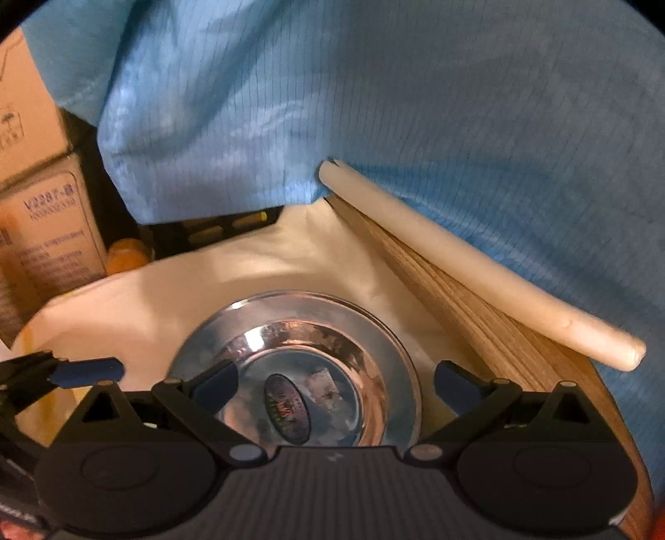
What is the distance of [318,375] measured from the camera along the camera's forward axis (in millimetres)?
196

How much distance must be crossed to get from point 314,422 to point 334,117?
0.199 m

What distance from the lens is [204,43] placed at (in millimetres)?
101

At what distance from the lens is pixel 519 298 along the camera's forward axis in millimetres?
135

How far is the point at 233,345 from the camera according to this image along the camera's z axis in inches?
7.64

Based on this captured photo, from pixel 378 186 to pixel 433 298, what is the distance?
3.12 inches

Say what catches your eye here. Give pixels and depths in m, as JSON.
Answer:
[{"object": "big blue cloth", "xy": [374, 104], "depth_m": 0.166}, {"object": "white cloth", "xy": [232, 266], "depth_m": 0.244}, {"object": "long pale roll", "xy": [478, 262], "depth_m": 0.148}, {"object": "little oval sticker", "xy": [286, 409], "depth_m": 0.184}, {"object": "shiny steel plate", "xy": [299, 374], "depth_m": 0.197}, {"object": "wooden board", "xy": [478, 316], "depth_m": 0.149}]

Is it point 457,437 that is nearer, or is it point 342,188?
point 457,437

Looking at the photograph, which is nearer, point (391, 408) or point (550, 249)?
point (550, 249)

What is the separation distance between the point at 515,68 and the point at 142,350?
0.973 feet

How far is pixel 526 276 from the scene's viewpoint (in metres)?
0.157

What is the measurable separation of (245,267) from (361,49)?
0.609 ft

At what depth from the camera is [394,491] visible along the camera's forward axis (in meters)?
0.043

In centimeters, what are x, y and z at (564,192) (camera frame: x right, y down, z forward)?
(11.8, -5.0, 12.1)

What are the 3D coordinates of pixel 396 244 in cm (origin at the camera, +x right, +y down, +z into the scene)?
(3.8, -2.8, 18.7)

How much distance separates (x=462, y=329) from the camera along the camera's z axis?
0.491 ft

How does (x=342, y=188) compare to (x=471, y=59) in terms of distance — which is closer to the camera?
(x=471, y=59)

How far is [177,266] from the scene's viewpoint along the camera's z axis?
0.231m
